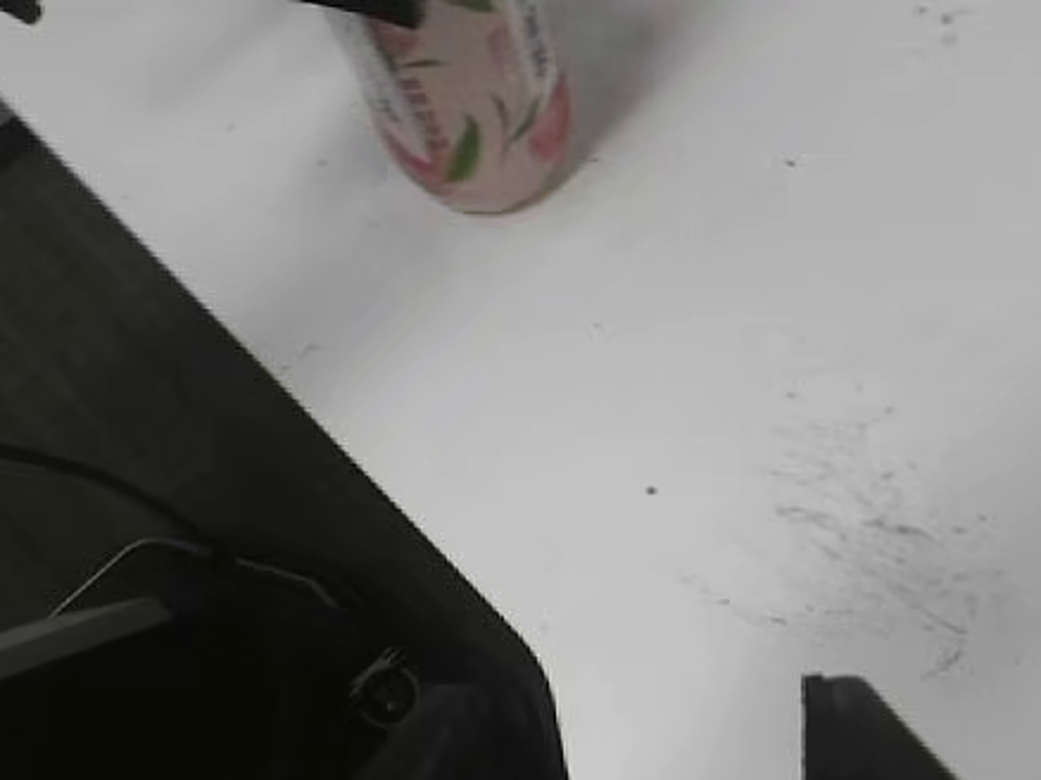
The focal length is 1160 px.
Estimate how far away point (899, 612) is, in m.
0.38
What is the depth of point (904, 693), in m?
0.38
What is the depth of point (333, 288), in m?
0.41
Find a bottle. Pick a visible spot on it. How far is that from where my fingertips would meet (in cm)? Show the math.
Where the fingertips would meet: at (647, 770), depth ≈ 12.1 cm
Bottle: at (467, 93), depth ≈ 33.6 cm
Forward = object depth - fingertip depth = 33.6 - 12.1 = 21.5 cm
Right of the fingertips ≈ -5.4 cm
Down from the fingertips ≈ -14.9 cm
Total distance = sqrt(forward^2 + right^2 + down^2) = sqrt(21.5^2 + (-5.4)^2 + (-14.9)^2) = 26.7 cm
